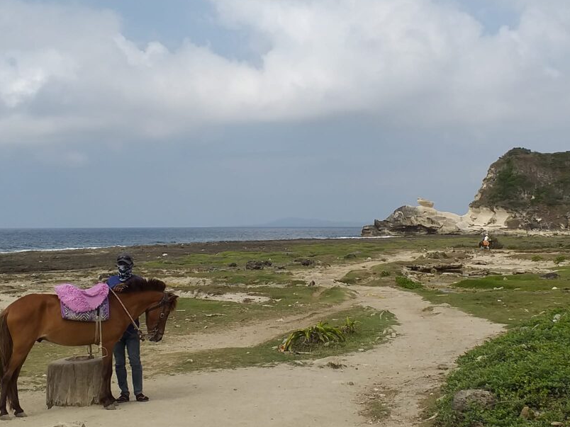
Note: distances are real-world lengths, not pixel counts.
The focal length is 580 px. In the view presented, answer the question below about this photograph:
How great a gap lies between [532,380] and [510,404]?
0.68 meters

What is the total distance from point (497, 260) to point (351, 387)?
32.7m

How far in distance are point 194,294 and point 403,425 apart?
20.1 metres

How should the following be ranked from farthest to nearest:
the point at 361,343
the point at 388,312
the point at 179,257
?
1. the point at 179,257
2. the point at 388,312
3. the point at 361,343

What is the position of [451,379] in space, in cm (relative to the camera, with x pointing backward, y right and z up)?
(-1021, 297, -296)

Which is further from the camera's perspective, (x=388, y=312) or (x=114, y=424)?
(x=388, y=312)

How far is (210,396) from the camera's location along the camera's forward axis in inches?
416

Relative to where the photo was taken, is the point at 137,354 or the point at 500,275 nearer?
the point at 137,354

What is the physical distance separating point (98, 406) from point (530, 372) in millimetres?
7113

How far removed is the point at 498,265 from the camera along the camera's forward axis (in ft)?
125

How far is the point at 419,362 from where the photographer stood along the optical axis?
13.5 metres

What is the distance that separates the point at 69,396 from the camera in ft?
32.3

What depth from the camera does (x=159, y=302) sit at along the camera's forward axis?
10.8 m

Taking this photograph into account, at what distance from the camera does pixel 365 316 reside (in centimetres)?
1950

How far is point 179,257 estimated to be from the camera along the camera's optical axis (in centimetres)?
5684

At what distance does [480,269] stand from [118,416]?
29558 mm

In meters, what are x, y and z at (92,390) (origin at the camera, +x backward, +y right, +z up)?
(-9.89, -3.30, -3.04)

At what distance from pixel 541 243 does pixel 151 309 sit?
2207 inches

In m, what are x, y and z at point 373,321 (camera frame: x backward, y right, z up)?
(-18.47, 2.86, -3.47)

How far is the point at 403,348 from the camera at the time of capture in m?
15.0

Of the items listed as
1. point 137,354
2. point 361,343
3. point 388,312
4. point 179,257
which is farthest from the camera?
point 179,257

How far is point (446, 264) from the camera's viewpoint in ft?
121

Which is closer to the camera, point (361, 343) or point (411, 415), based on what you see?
point (411, 415)
